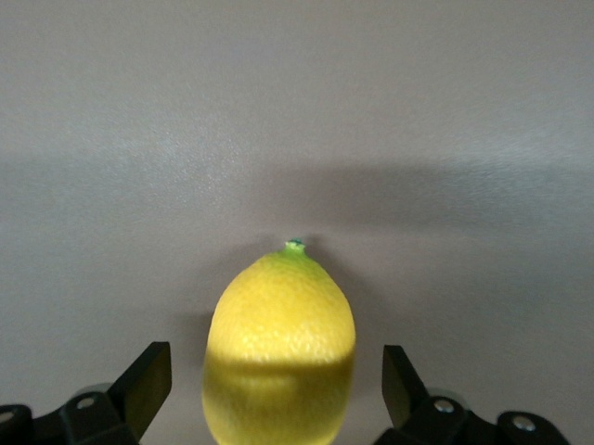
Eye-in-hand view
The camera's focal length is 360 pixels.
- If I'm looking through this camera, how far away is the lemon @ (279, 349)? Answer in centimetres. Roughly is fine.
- I'd estimate 13 centimetres.
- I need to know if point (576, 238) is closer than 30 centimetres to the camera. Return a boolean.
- true
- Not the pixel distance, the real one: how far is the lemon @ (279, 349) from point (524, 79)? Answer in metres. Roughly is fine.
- Looks like 0.16 metres.
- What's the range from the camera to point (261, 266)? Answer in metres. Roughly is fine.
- Depth: 0.15 metres.
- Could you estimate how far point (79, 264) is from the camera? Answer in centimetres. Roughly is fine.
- It's 18 centimetres away.
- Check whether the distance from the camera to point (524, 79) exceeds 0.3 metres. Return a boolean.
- false
